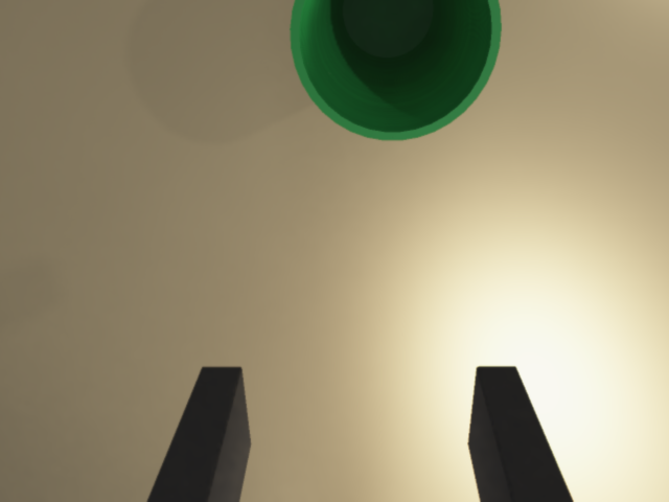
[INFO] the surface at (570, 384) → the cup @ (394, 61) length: 22 cm
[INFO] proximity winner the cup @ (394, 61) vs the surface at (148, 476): the cup @ (394, 61)
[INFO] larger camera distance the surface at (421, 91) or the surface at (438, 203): the surface at (438, 203)
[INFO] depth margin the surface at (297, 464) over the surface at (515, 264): 8 cm
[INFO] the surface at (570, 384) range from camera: 36 cm
